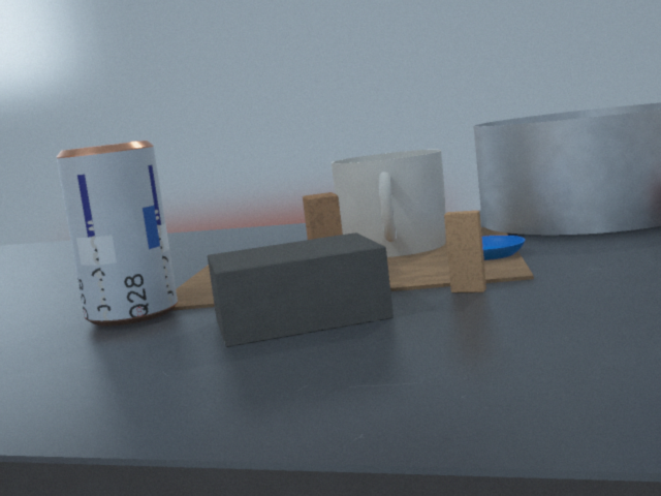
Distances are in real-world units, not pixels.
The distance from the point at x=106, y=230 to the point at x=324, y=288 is 159 millimetres.
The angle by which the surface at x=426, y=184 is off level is 89°.
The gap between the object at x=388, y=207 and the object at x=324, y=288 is 93 millimetres.
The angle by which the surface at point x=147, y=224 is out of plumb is 0°.
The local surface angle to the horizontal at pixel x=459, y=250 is 90°.
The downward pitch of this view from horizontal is 10°.
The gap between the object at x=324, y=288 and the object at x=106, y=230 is 43 millimetres.
